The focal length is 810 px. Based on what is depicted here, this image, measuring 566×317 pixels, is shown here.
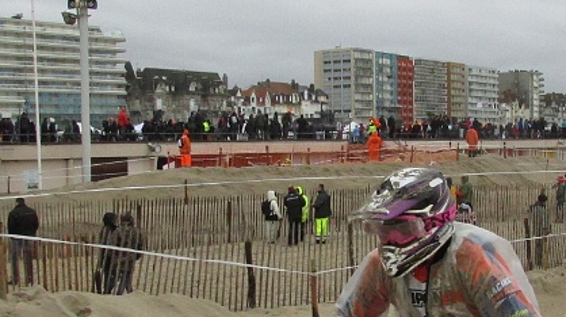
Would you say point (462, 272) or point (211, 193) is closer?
point (462, 272)

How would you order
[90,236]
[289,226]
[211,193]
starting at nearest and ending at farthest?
[90,236] < [289,226] < [211,193]

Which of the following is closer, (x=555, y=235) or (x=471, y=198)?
(x=555, y=235)

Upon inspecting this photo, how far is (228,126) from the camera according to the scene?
33095 mm

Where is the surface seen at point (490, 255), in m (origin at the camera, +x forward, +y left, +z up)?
(3.54, -0.93, -0.43)

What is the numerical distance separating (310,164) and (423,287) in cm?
2411

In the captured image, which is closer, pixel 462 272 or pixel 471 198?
pixel 462 272

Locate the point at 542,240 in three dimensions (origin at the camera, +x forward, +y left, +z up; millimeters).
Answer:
(14451, -4733, -1498)

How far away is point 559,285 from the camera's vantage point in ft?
44.7

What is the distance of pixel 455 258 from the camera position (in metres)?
3.56

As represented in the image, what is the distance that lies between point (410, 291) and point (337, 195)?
16.5 meters

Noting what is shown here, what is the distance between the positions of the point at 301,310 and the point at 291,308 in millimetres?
241

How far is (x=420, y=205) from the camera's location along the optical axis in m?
3.46

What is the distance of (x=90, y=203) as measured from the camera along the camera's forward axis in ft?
60.6

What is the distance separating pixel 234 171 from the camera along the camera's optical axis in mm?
25281

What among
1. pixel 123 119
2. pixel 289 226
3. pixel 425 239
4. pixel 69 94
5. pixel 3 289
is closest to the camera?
pixel 425 239

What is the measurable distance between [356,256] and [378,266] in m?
10.6

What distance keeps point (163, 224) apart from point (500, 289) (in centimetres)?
1282

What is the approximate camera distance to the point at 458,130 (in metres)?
40.2

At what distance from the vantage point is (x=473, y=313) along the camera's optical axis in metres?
3.60

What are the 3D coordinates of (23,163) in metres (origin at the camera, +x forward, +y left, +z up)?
(28.63, 8.85, -0.18)

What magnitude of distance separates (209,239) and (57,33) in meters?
48.1

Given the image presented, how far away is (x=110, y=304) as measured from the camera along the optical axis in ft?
29.6
